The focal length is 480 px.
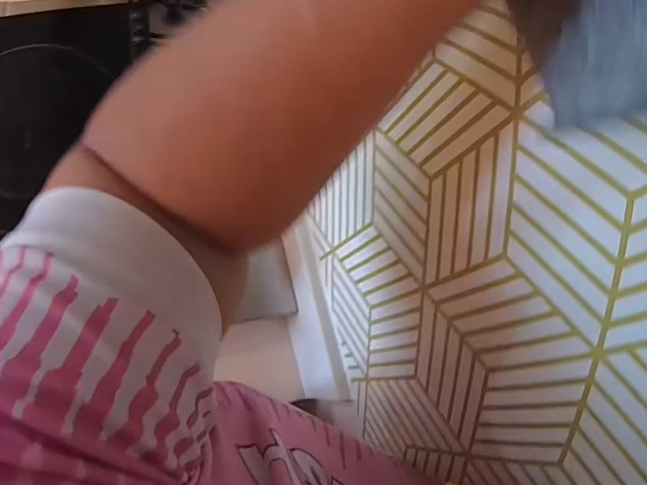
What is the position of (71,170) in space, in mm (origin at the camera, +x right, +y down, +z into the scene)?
(-110, -28, 185)

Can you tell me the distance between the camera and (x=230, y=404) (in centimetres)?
27.1

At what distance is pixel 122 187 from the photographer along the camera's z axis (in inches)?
7.13

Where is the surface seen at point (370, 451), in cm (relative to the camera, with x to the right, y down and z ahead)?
(3.0, 14.4, 30.4)

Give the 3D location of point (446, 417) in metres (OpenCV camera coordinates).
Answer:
(0.076, 0.114, 0.286)

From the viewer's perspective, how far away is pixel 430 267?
0.924 feet

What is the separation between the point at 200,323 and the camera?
0.584ft

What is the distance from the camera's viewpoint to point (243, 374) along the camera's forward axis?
1.589 ft

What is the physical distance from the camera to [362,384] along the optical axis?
0.40m

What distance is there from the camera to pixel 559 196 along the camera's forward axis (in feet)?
0.60

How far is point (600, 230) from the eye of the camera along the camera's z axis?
16.7 cm

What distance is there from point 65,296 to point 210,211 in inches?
2.42

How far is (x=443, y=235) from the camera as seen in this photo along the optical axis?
26.4 centimetres
